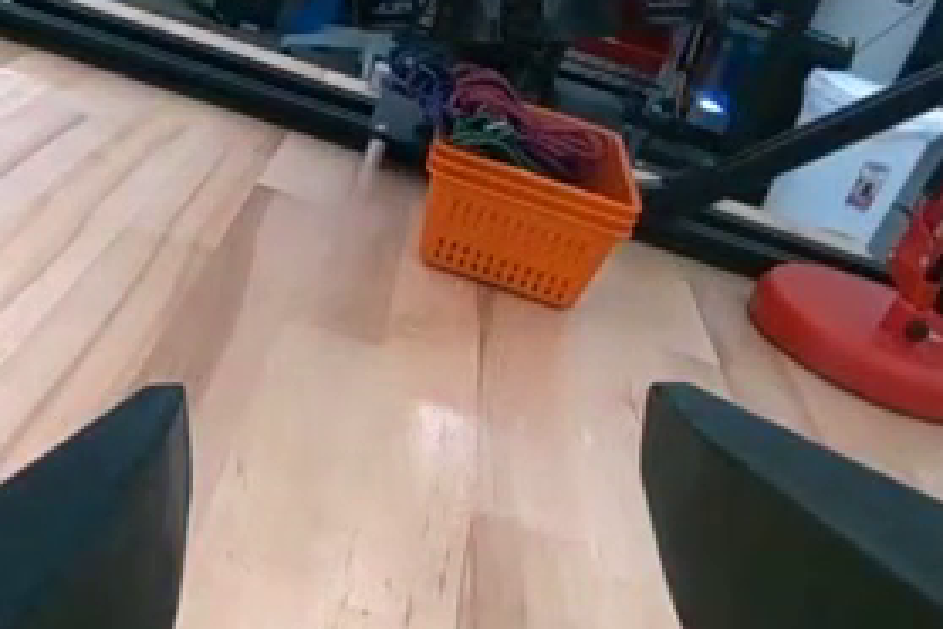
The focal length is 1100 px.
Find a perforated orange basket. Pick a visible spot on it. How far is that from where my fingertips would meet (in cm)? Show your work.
Where the fingertips would meet: pixel (428, 441), depth ≈ 11.0 cm
Perforated orange basket: pixel (525, 228), depth ≈ 58.0 cm
Ahead = object depth - fingertip depth = 58.0 - 11.0 = 47.0 cm
Right of the fingertips ≈ 9.5 cm
Down from the fingertips ≈ -3.1 cm
Distance = sqrt(ahead^2 + right^2 + down^2) = sqrt(47.0^2 + 9.5^2 + (-3.1)^2) = 48.1 cm
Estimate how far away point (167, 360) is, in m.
0.445
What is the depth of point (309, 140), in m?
0.740
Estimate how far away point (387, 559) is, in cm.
37.1
